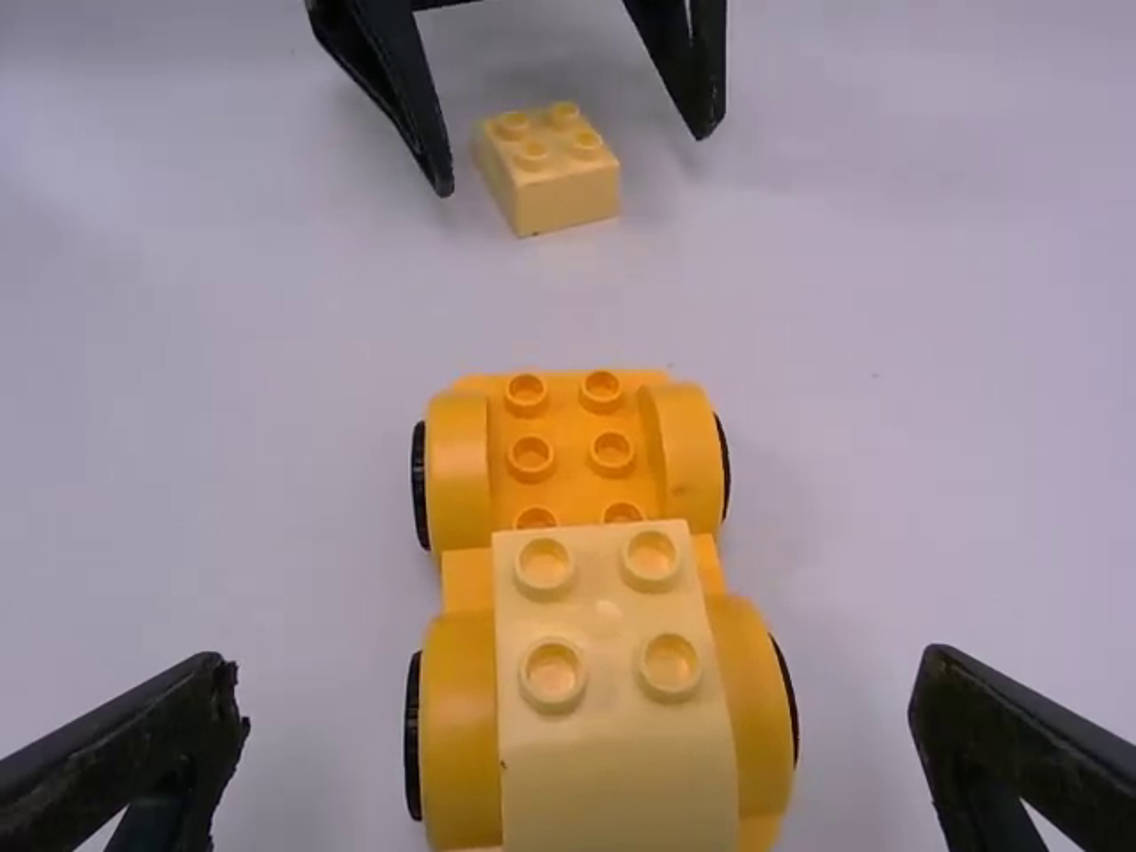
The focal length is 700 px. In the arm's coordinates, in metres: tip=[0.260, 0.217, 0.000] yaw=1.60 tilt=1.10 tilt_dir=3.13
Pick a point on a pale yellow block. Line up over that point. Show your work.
Pale yellow block: pixel (613, 712)
Where the gripper would land: (575, 689)
Error right in the picture ≈ 0.005 m
Error up in the picture ≈ -0.003 m
Picture right, in the arm's axes = (cos(yaw), sin(yaw)) = (cos(1.60), sin(1.60)) = (-0.029, 1.000)
Picture up, in the arm's axes = (-sin(yaw), cos(yaw)) = (-1.000, -0.029)
Move = error right × picture right + error up × picture up = 0.005 × (-0.029, 1.000) + (-0.003) × (-1.000, -0.029) = (0.003, 0.005) m
Target = tip + move = (0.260, 0.217) + (0.003, 0.005) = (0.263, 0.222) m
Length of the move = √(0.003² + 0.005²) = 0.006 m
Lined up before the move (within 0.02 m)? 0.006 < 0.02, so yes
